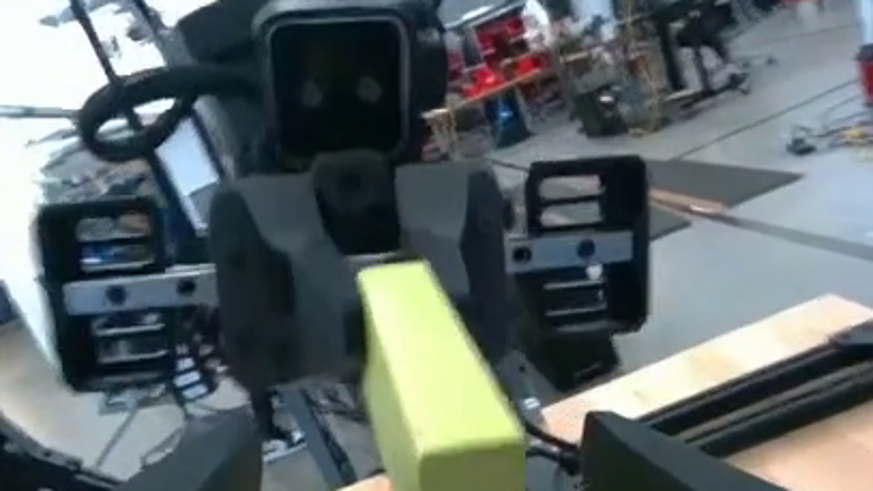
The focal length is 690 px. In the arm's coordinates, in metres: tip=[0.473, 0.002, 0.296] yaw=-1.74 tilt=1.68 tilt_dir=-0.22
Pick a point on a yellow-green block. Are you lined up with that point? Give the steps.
Yellow-green block: pixel (445, 421)
Where the gripper would land if lowered vertically: (435, 435)
Offset right in the image ≈ 0.003 m
Offset up in the image ≈ -0.017 m (as if seen from straight overhead; perspective puts the point's pixel above the landing spot)
Image right, in the arm's axes = (cos(yaw), sin(yaw)) = (cos(-1.74), sin(-1.74)) = (-0.168, -0.986)
Image up, in the arm's axes = (-sin(yaw), cos(yaw)) = (0.986, -0.168)
Move = offset right * image right + offset up * image up = 0.003 * (-0.168, -0.986) + (-0.017) * (0.986, -0.168) = (-0.017, 0.000) m
New position = tip + move = (0.473, 0.002) + (-0.017, 0.000) = (0.456, 0.002) m
Length of the move = sqrt((-0.017)^2 + 0.000^2) = 0.017 m
Lined up (within 0.02 m)? 0.017 < 0.02, so yes
